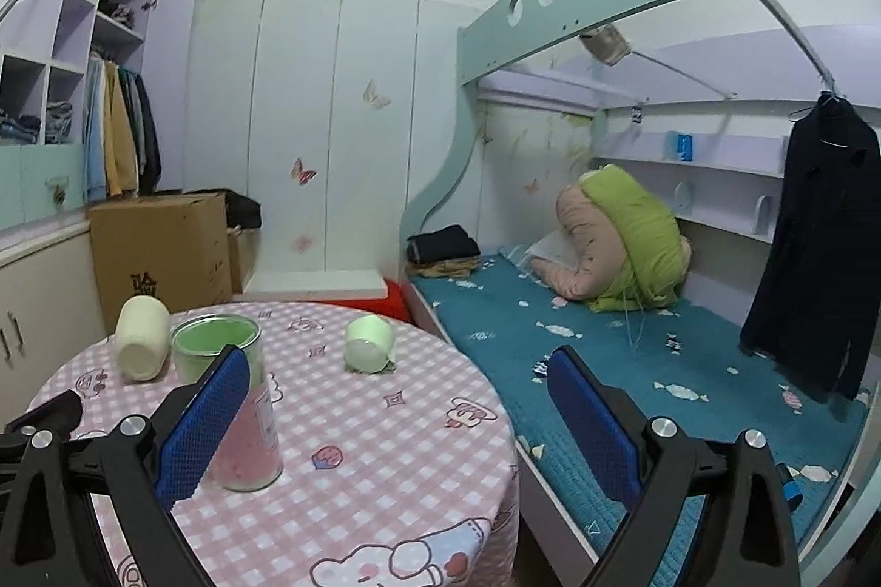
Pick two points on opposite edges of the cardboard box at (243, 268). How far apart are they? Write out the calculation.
Physical span ≈ 26.9 cm
Opposite edges: (243, 228), (243, 290)
Apparent span = 290 − 228 = 62 px
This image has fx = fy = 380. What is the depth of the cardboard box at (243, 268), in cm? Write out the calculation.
Distance from the camera = focal length × physical span / apparent span = 380 × 26.9 / 62 = 164.9 cm
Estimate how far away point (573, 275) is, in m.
1.44
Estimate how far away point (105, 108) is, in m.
1.04
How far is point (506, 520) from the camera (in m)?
0.31
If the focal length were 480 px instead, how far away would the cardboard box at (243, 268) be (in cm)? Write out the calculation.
Distance from the camera = focal length × physical span / apparent span = 480 × 26.9 / 62 = 208.3 cm
